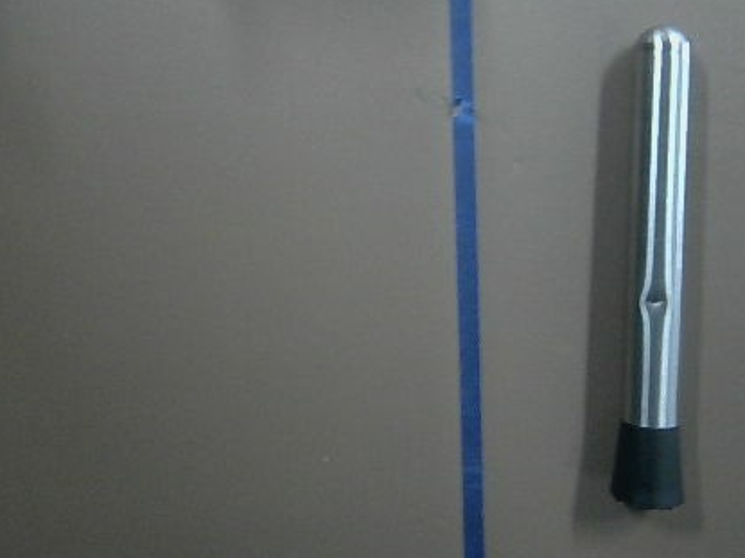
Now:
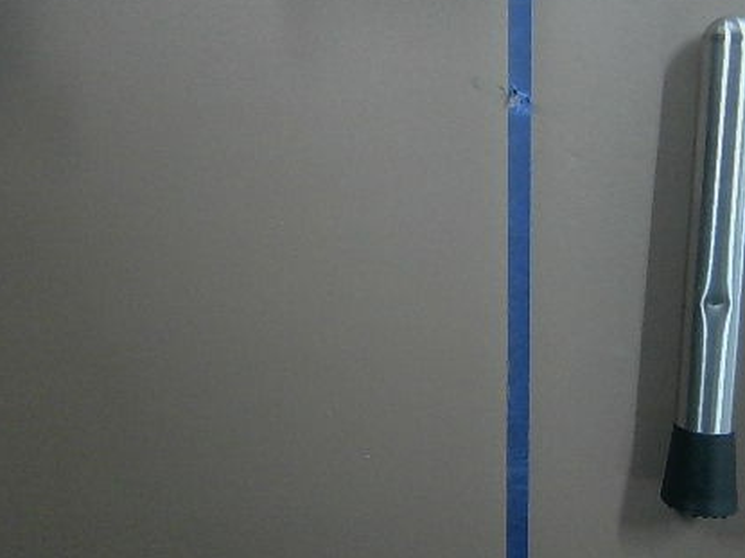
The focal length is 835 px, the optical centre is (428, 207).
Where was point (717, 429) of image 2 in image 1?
[661, 423]
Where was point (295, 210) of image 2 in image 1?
[248, 220]
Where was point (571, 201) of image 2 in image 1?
[516, 206]
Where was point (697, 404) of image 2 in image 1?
[641, 400]
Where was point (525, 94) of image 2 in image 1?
[468, 103]
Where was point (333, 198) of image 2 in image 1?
[284, 207]
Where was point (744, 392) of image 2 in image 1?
[687, 386]
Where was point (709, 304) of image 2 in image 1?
[650, 302]
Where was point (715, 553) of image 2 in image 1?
[665, 545]
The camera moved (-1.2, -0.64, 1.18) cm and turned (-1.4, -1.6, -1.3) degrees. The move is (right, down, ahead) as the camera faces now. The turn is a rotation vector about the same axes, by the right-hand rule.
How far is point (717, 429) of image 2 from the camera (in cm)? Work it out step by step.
Same point in image 1: (661, 423)
Lens distortion: small
With the camera's turn undone = (661, 423) rotated by (1.4, 1.6, 1.3) degrees = (680, 409)
Parallax in x = 680 - 717 = -37 px
Pixels from centre = 680 - 428 = 252 px
Depth = (focal length · move right - pixels from centre · move ahead) / parallax = (835 · (-1.2) - 252 · 1.18) / (-37) = (-1002 - 297.36) / (-37) = -1299.36 / (-37) = 35.1 cm
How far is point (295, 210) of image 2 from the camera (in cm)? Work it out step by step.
Same point in image 1: (248, 220)
Lens distortion: small
With the camera's turn undone = (248, 220) rotated by (1.4, 1.6, 1.3) degrees = (272, 196)
Parallax in x = 272 - 295 = -23 px
Pixels from centre = 272 - 428 = -156 px
Depth = (focal length · move right - pixels from centre · move ahead) / parallax = (835 · (-1.2) - (-156) · 1.18) / (-23) = (-1002 - (-184.08)) / (-23) = -817.92 / (-23) = 35.6 cm
